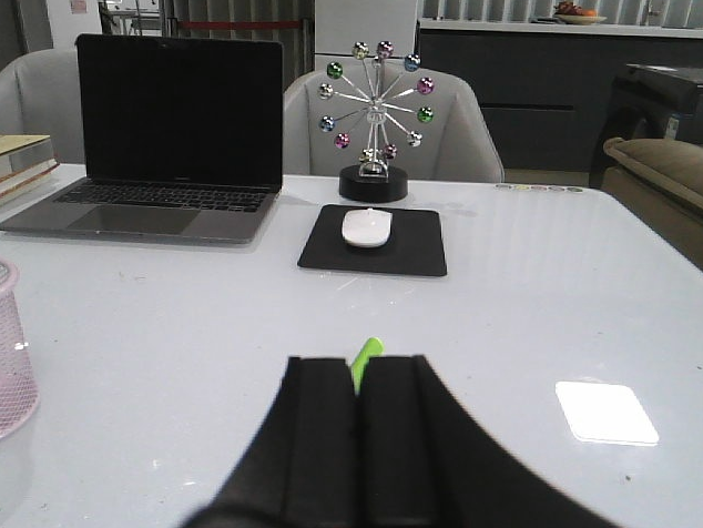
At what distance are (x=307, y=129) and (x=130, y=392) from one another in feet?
2.289

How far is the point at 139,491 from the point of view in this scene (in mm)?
322

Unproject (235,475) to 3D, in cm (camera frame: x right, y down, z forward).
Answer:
(-1.7, 3.1, 8.1)

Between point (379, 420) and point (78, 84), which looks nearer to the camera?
point (379, 420)

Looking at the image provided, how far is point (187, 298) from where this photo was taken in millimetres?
524

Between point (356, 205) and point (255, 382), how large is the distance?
0.418 metres

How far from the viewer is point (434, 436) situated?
0.089 m

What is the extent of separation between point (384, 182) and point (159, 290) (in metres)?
0.371

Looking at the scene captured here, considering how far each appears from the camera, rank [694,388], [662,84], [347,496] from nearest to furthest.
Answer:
[347,496]
[694,388]
[662,84]

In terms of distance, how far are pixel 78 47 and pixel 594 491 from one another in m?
0.822

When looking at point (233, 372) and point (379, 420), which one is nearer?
point (379, 420)

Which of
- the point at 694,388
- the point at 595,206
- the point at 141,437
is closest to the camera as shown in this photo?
the point at 141,437

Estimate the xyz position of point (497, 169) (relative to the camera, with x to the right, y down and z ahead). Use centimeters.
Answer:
(25.0, -16.3, 93.6)

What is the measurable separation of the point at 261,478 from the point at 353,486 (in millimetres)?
13

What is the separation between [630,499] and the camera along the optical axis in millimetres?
328

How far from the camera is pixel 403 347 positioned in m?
0.461

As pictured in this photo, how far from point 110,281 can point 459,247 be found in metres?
0.387

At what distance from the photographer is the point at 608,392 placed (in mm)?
417

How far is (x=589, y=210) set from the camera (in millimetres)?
793

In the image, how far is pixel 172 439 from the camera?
1.179 feet

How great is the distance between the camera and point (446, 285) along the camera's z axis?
1.850 ft

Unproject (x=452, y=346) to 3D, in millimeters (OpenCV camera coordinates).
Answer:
(86, 70, 464)

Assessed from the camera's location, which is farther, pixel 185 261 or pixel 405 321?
pixel 185 261
